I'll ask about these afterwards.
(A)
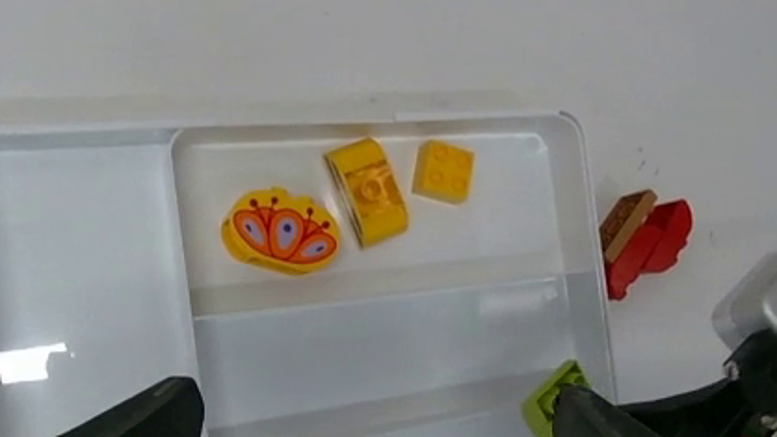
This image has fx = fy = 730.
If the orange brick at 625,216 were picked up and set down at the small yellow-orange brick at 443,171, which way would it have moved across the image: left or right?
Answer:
left
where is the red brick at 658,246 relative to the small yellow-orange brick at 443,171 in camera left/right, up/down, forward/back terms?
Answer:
right 15.4 cm; down 4.1 cm; forward 5.3 cm
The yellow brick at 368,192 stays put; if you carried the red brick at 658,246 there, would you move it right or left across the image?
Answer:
left
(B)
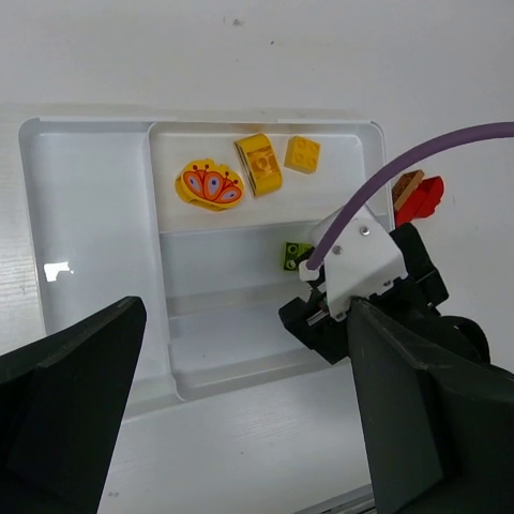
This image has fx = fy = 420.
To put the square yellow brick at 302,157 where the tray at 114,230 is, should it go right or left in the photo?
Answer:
left
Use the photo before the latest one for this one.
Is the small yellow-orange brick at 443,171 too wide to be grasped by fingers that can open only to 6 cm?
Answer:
nope
